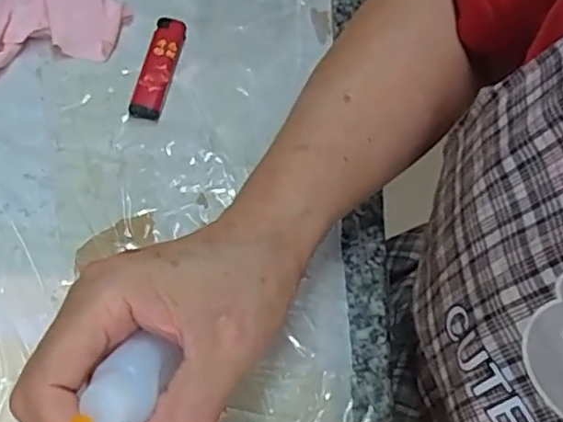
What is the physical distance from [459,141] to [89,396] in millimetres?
192

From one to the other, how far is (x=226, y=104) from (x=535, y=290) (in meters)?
0.218

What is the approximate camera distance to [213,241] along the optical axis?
0.743 feet

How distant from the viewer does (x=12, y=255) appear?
0.294 metres

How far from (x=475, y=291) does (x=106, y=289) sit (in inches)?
5.20

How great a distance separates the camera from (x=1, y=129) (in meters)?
0.340

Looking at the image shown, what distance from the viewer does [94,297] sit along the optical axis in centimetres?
19.5

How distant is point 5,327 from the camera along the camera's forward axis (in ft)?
0.892

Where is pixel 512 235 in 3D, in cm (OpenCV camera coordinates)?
(7.7, 1.0, 23.0)

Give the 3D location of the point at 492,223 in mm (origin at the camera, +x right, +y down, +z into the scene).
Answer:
(73, 6, 238)

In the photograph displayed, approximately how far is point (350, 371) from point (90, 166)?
17.7 centimetres

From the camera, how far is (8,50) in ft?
1.202

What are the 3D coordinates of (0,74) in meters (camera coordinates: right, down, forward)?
(-0.174, -0.086, 0.360)

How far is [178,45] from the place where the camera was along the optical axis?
1.274 ft

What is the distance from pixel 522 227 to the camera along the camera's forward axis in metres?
0.229

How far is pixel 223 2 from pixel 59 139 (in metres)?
0.155

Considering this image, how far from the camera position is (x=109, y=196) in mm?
325
